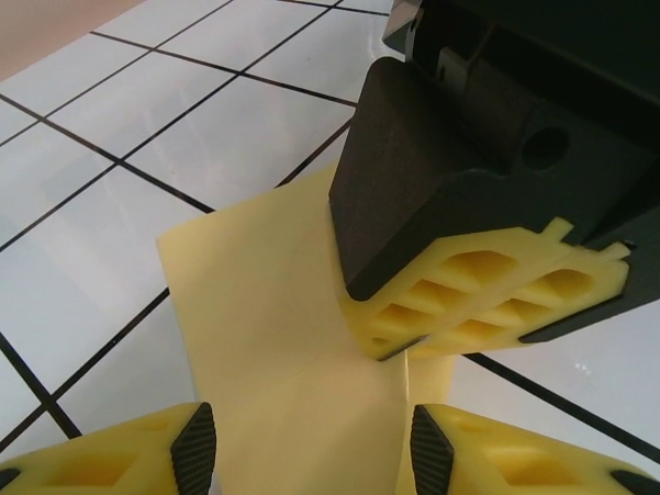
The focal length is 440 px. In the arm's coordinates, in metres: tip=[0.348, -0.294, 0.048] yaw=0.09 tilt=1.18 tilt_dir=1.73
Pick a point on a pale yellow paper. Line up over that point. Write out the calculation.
Pale yellow paper: at (312, 416)
Going straight down, the gripper lands at: (336, 474)
Offset right in the picture ≈ -0.006 m
Offset up in the picture ≈ 0.018 m
Picture right, in the arm's axes = (cos(yaw), sin(yaw)) = (cos(0.09), sin(0.09)) = (0.996, 0.090)
Picture up, in the arm's axes = (-sin(yaw), cos(yaw)) = (-0.090, 0.996)
Move = offset right * picture right + offset up * picture up = -0.006 * (0.996, 0.090) + 0.018 * (-0.090, 0.996) = (-0.008, 0.017) m
Target = tip + move = (0.348, -0.294) + (-0.008, 0.017) = (0.340, -0.277) m
Distance to move = sqrt((-0.008)^2 + 0.017^2) = 0.019 m
Lined up already (within 0.02 m)? 0.019 < 0.02, so yes
